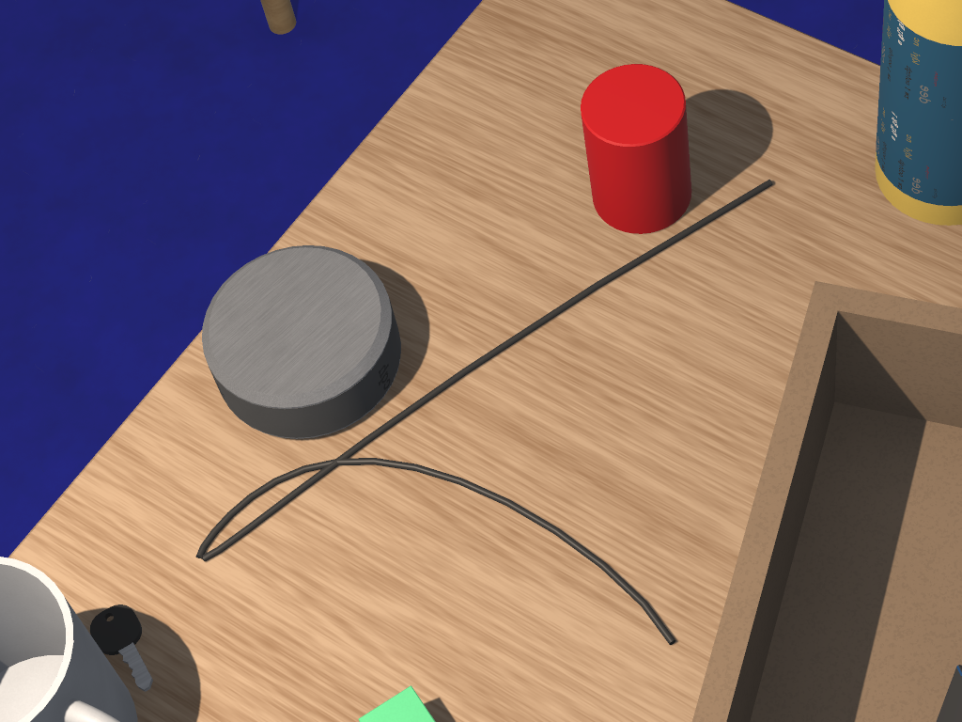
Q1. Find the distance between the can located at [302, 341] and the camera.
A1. 35.6 inches

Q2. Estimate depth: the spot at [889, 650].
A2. 32.6 inches

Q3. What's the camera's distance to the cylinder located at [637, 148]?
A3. 35.4 inches

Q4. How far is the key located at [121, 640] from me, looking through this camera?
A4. 34.4 inches

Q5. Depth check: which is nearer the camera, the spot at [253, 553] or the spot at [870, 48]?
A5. the spot at [253, 553]

